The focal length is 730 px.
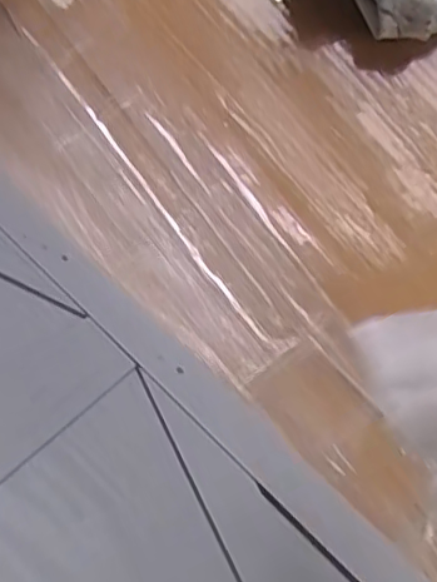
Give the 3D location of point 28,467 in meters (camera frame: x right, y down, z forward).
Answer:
(-0.087, 0.079, 0.334)

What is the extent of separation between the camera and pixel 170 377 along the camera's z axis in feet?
1.390

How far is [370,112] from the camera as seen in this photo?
494mm

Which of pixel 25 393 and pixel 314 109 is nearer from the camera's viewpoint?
pixel 25 393

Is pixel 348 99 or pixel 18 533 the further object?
pixel 348 99

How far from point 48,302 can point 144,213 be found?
0.097 metres

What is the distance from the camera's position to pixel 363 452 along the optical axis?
1.462ft

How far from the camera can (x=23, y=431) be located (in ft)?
1.136

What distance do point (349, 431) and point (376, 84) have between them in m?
0.235

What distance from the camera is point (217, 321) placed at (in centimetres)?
46.1

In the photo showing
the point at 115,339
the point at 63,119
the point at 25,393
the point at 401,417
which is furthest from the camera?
the point at 63,119

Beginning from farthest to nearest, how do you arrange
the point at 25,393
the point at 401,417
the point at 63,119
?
1. the point at 63,119
2. the point at 25,393
3. the point at 401,417

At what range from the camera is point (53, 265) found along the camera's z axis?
17.01 inches

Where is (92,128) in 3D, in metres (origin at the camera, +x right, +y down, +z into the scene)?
(-0.085, -0.110, 0.477)

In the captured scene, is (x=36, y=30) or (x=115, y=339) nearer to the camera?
(x=115, y=339)

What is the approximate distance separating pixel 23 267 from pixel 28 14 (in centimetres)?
20.4

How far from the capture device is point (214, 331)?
459mm

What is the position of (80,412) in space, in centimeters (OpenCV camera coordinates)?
(-7.0, 6.0, 37.2)

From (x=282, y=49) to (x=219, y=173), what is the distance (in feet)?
0.378

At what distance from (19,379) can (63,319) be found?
0.055 metres

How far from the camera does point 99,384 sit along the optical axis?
390 mm

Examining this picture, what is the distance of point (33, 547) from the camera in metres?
0.319

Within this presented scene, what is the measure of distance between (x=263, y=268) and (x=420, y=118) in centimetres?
14.9
